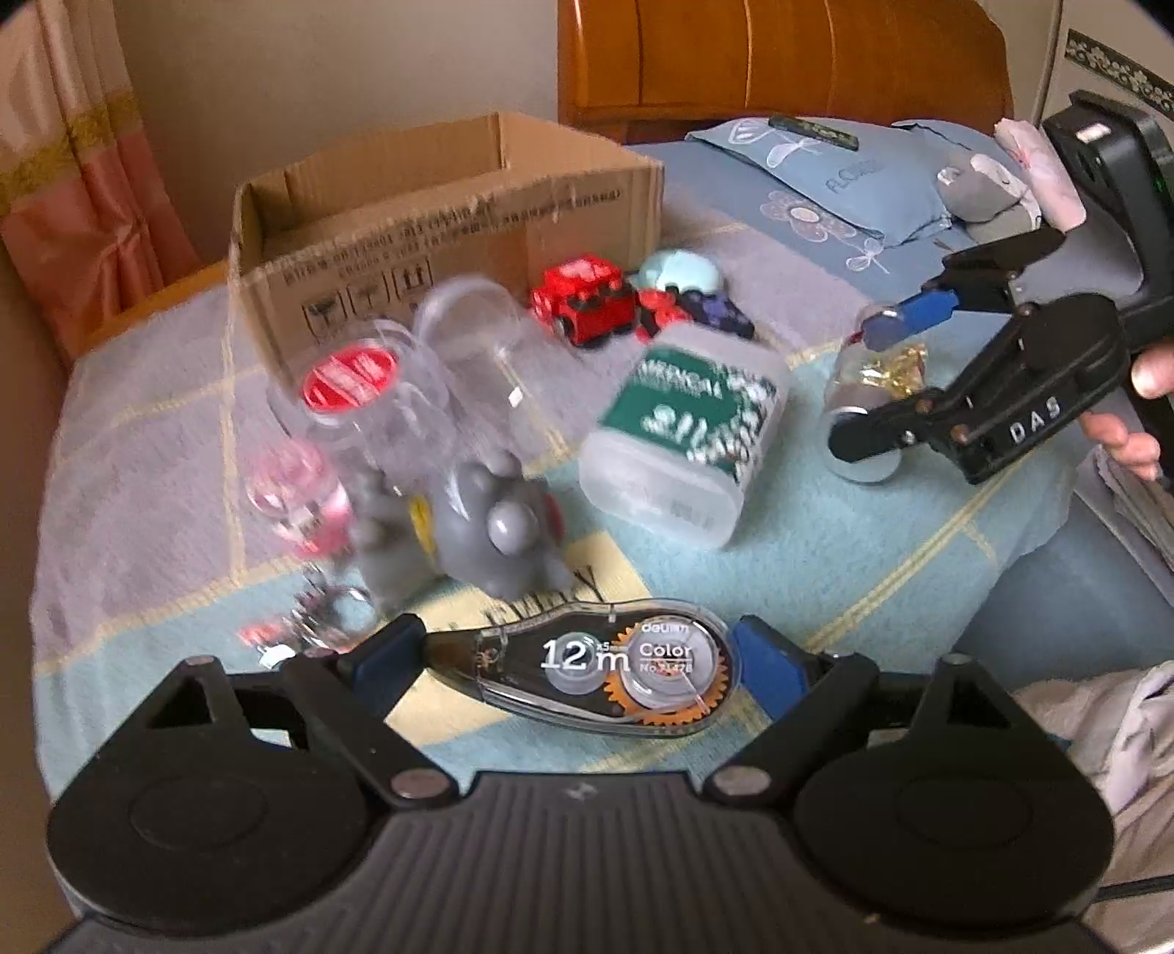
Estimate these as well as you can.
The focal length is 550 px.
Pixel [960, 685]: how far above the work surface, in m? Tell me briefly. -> Its height is 0.098 metres.
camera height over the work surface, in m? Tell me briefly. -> It's 0.177 metres up.
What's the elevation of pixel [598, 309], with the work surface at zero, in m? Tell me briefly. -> It's 0.020 metres up.
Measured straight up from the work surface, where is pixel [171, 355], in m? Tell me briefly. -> It's 0.000 metres up.
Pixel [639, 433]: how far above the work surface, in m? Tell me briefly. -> It's 0.039 metres up.
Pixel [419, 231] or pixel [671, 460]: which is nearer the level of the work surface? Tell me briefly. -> It's pixel [671, 460].
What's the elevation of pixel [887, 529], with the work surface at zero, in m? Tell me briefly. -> It's 0.000 metres up.
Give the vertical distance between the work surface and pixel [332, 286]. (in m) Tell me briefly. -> Its height is 0.055 metres.
